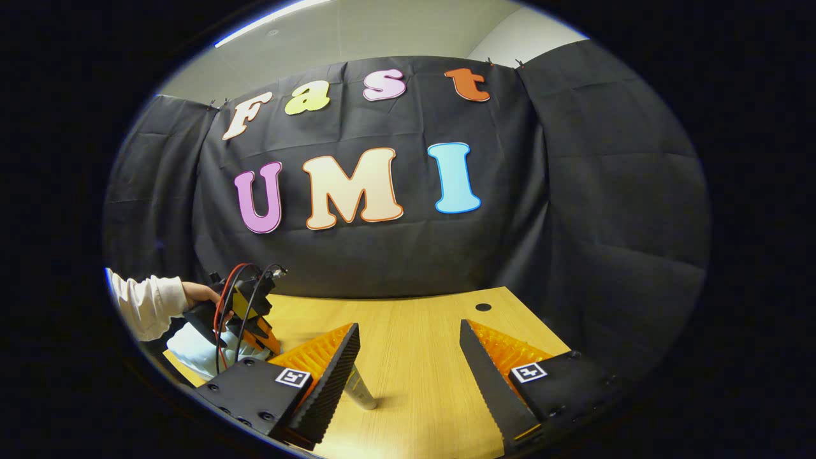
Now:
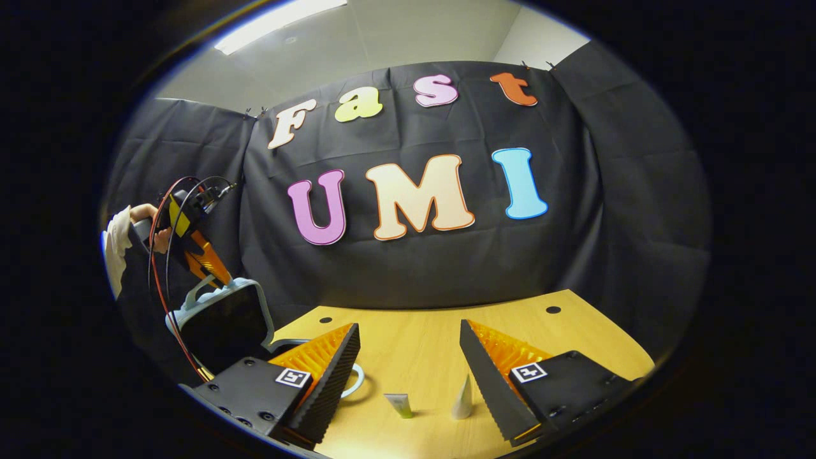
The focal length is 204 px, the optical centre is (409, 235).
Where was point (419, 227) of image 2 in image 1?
[348, 218]
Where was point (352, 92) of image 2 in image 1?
[306, 86]
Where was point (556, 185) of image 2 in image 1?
[493, 181]
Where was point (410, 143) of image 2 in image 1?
[348, 136]
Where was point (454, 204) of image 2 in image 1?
[383, 196]
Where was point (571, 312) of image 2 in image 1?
[502, 310]
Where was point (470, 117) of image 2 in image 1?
[413, 111]
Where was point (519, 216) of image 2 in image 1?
[449, 210]
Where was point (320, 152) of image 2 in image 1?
[266, 144]
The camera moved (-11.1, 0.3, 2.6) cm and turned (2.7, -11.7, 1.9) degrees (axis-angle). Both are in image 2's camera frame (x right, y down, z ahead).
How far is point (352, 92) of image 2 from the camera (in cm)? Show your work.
Same point in image 1: (306, 86)
Lens distortion: too large to triangulate
Estimated depth ≈ 74.1 cm
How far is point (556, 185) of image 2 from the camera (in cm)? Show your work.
Same point in image 1: (493, 181)
Lens distortion: too large to triangulate
Estimated depth ≈ 62.1 cm
